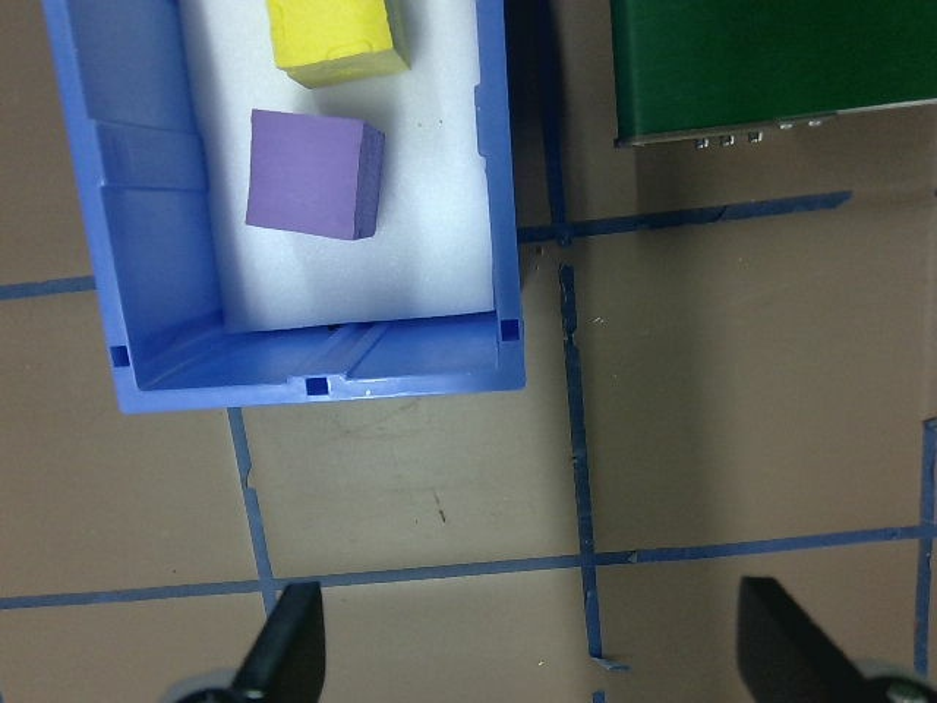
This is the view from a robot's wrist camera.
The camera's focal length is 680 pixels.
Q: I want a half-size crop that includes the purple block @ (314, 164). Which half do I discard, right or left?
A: right
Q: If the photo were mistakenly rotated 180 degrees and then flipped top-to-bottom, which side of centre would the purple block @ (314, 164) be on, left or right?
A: right
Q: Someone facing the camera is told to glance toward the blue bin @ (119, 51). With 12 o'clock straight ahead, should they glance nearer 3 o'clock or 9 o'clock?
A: 3 o'clock
